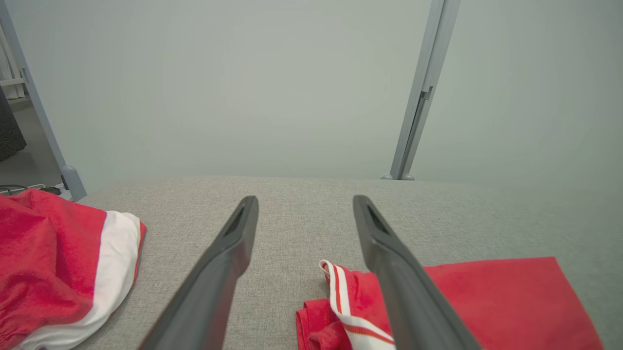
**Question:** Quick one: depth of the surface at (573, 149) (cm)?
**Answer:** Looks like 74.5cm.

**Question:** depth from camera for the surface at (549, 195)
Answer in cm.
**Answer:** Somewhere near 42.4cm.

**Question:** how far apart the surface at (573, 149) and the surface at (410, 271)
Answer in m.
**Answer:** Straight line: 1.068m.

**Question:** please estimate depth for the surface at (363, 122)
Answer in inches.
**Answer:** 26.5in from the camera.

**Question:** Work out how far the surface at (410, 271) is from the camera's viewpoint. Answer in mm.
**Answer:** The depth is 67mm.

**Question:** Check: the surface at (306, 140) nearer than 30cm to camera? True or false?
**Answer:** false

